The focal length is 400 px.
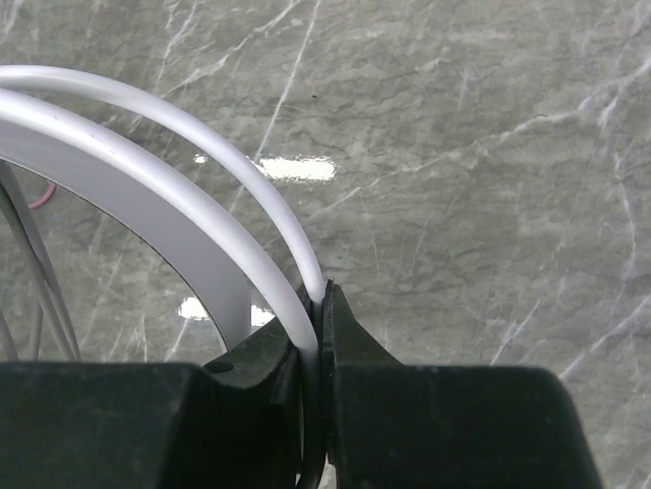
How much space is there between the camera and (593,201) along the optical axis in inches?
10.65

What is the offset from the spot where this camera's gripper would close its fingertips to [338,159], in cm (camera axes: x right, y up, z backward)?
(0.9, 8.1, -15.3)

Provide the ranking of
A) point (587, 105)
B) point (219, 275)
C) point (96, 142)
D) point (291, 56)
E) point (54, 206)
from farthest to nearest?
point (54, 206), point (291, 56), point (587, 105), point (219, 275), point (96, 142)

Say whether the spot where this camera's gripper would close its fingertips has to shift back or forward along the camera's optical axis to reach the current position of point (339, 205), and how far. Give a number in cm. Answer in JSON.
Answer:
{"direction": "forward", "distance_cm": 15.5}

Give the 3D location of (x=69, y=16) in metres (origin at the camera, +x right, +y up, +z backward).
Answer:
(-0.225, 0.192, -0.338)

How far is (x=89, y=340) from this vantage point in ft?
1.164

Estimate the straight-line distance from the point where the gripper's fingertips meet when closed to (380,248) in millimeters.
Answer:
157

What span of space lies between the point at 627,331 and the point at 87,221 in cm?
43.0

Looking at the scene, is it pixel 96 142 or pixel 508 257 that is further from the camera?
pixel 508 257

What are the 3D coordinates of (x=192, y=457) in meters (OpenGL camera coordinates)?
(-0.012, -0.019, -0.034)

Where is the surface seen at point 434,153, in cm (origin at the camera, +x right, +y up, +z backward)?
(7.4, 6.4, -28.8)

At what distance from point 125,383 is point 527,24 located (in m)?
0.325

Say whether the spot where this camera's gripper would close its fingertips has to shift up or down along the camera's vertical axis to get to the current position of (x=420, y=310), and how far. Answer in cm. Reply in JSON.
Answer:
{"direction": "down", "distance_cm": 3.2}

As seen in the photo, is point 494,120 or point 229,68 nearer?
point 494,120

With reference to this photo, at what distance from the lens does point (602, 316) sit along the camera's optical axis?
27.4 cm

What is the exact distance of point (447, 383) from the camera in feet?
0.108

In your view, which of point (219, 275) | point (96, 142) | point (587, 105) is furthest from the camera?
point (587, 105)

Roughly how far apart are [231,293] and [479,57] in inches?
9.92

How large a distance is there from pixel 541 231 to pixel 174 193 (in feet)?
0.871

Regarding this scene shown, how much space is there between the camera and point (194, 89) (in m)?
0.321

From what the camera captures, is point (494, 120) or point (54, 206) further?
point (54, 206)

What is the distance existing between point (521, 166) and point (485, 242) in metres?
0.058

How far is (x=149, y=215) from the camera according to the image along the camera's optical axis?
10.7 cm

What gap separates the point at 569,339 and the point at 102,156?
304 mm

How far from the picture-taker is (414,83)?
0.288 m

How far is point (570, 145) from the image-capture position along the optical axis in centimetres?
27.1

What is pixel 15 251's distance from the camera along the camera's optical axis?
364 mm
